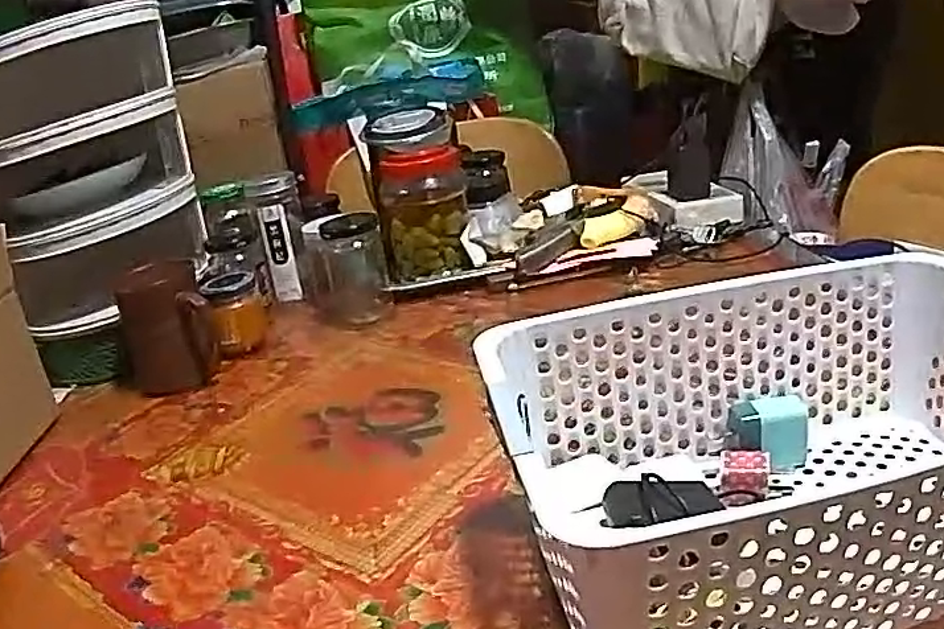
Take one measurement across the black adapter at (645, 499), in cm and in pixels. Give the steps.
True span ≈ 5.9 cm
Endpoints: (602, 506), (713, 489)
Apparent span = √((713 - 602)² + (506 - 489)²) = 112 px
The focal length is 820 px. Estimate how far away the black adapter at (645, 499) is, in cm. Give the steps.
Distance = focal length × true span / apparent span = 820 × 5.9 / 112 = 43.2 cm
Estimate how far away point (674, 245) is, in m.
0.913
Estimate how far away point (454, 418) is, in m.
0.644
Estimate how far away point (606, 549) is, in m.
0.284
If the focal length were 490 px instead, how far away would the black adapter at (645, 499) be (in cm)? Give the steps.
Distance = focal length × true span / apparent span = 490 × 5.9 / 112 = 25.8 cm
